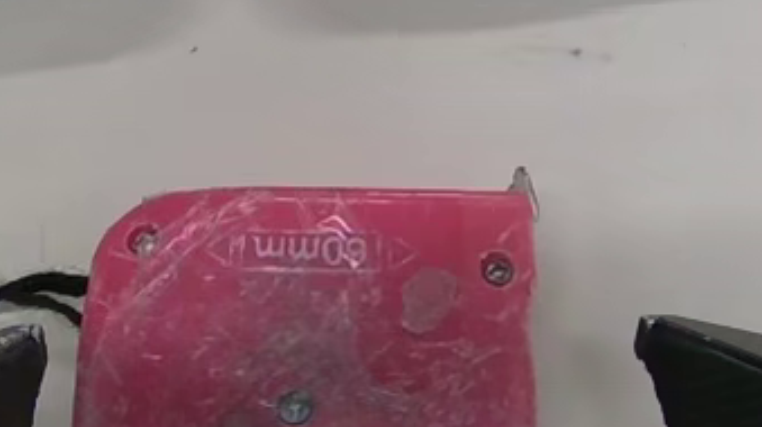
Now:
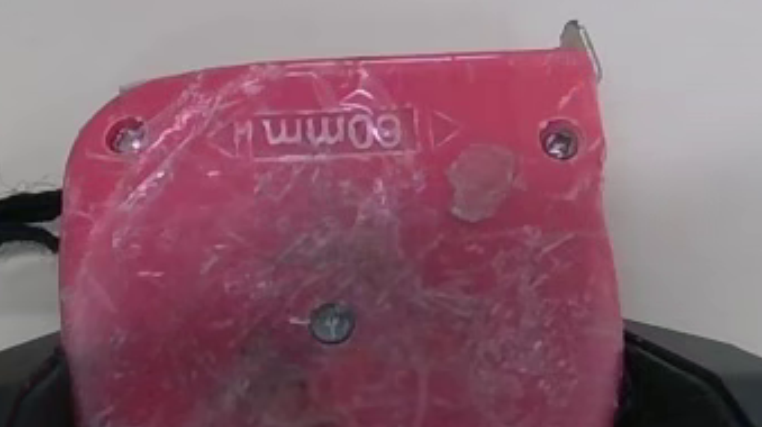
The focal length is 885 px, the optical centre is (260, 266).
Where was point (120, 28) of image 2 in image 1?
[203, 114]
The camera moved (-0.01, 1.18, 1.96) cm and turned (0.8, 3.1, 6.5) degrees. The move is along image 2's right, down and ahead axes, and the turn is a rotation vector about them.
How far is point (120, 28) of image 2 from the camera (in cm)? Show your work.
Same point in image 1: (203, 114)
Lens distortion: small
With the camera's turn undone = (203, 114) rotated by (-0.8, -3.1, -6.5) degrees = (139, 136)
Parallax in y = 136 − 28 = 108 px
Pixels from centre = 136 − 266 = -130 px
Depth = (focal length × move down − pixels from centre × move ahead) / parallax = (885 × 1.18 − (-130) × 1.96) / 108 = (1044.3 − (-254.8)) / 108 = 1299.1 / 108 = 12.0 cm
